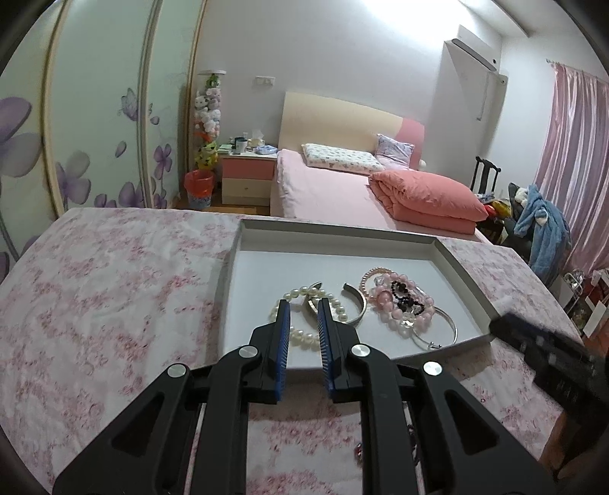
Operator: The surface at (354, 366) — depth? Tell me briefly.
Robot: 0.073 metres, roughly.
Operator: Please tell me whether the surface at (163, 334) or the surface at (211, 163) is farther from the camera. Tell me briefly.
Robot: I'd go with the surface at (211, 163).
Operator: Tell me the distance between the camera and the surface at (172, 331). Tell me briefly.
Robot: Maybe 0.184 metres.
